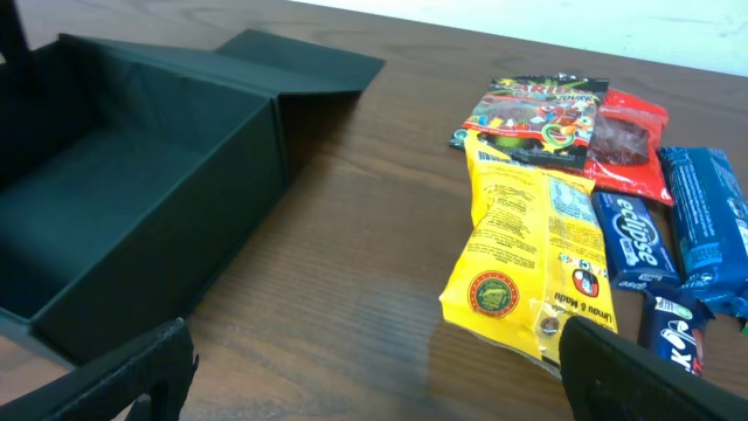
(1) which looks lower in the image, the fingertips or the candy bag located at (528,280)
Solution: The fingertips.
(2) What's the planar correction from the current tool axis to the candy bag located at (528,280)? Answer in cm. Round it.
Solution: Right 9 centimetres and down 6 centimetres.
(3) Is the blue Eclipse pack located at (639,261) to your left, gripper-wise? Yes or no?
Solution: No.
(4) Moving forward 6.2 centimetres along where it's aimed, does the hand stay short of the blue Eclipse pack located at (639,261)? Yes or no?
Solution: Yes.
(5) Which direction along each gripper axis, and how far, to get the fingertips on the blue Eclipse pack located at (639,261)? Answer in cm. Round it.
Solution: Right 18 centimetres, down 7 centimetres and forward 14 centimetres.
